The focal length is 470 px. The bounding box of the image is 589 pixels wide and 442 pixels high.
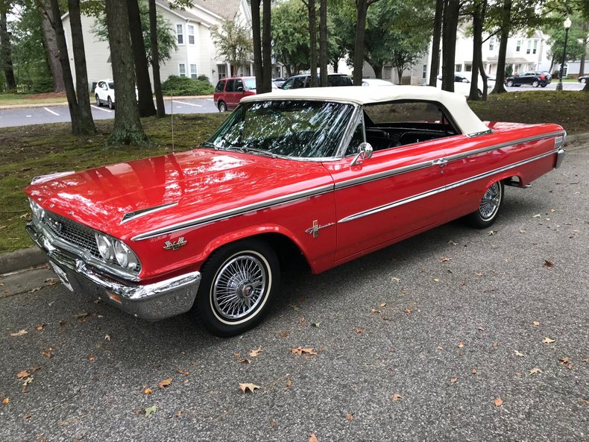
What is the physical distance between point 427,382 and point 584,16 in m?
18.0

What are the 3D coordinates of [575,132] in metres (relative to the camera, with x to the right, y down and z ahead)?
(6.89, -2.17, 11.47)

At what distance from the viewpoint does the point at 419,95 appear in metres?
4.64

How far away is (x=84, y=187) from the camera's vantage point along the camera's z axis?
3.43m

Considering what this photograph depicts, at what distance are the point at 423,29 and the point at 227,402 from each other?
21.1 m

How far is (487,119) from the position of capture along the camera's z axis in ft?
42.5

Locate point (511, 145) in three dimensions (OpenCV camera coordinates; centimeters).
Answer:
(241, -83, 519)

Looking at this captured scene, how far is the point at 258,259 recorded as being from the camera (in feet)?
10.9

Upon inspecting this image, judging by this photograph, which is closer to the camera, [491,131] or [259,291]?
[259,291]

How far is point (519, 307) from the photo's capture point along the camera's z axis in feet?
11.9

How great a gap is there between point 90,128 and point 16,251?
7642 millimetres

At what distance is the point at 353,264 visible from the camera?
4570 mm

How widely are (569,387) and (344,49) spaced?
144 ft

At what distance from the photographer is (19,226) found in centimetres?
521

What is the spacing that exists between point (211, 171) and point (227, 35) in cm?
4019

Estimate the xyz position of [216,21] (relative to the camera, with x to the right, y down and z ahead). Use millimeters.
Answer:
(-6961, -17786, 41844)

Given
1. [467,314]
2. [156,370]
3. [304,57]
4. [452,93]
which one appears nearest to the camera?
[156,370]

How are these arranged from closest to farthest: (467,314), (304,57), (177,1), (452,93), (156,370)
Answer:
(156,370) → (467,314) → (452,93) → (177,1) → (304,57)

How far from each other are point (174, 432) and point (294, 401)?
0.66m

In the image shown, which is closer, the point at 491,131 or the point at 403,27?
the point at 491,131

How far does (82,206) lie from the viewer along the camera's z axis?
3082mm

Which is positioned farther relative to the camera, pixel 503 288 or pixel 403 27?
pixel 403 27

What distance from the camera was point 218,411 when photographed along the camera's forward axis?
2.58 metres
